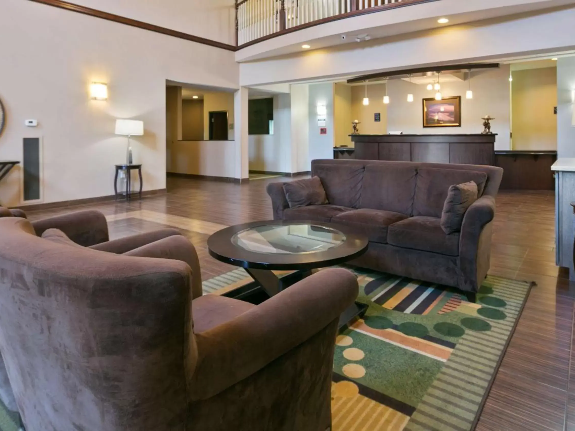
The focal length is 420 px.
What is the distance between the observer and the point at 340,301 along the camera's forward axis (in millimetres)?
1229

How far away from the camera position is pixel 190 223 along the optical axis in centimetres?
543

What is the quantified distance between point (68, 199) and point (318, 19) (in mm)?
5352

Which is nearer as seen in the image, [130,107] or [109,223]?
[109,223]

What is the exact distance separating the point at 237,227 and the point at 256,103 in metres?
10.3

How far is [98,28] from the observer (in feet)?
23.5

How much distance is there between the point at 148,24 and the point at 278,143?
5.02 m

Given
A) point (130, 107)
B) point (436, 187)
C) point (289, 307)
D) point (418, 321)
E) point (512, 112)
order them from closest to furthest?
point (289, 307) → point (418, 321) → point (436, 187) → point (130, 107) → point (512, 112)

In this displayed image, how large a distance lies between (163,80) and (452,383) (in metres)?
7.89

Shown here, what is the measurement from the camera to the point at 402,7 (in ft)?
20.6

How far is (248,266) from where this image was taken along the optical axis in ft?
6.60

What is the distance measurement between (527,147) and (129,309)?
10850mm

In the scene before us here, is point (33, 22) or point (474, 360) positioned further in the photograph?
point (33, 22)

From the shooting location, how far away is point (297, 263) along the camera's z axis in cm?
197

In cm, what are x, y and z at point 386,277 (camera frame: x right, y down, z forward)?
(76, 47, 315)

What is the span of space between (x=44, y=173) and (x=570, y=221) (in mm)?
6988

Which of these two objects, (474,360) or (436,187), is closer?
(474,360)

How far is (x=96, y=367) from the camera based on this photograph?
0.82m

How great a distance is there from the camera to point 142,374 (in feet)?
2.63

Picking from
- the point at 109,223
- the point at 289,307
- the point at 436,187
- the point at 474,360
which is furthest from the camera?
the point at 109,223

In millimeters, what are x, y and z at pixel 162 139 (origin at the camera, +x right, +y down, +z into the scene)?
(-2435, -1487, 8357)

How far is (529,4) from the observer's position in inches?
211

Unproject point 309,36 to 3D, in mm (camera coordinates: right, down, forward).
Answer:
(414, -3239, 7528)
